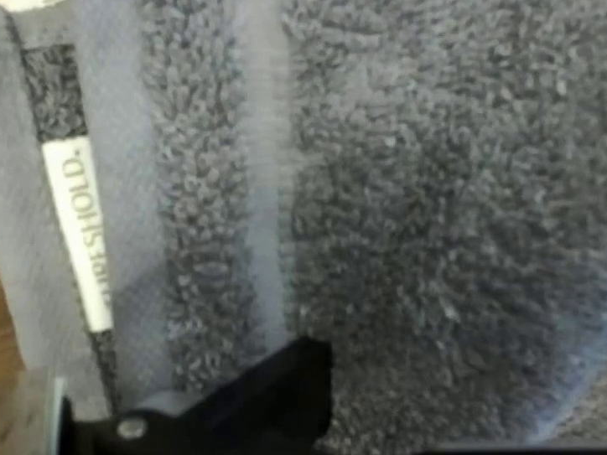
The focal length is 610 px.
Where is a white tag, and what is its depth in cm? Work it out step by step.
Location: (70, 159)
Endpoints: (64, 139), (104, 330)
Apparent size = √((104 − 64)² + (330 − 139)²) = 195 px
Actual size ≈ 4.0 cm
Distance from the camera = focal length × actual size ÷ apparent size = 610 × 4.0 ÷ 195 = 12.5 cm
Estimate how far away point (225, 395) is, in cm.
10.8
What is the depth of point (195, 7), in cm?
11.7
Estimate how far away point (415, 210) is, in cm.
12.9
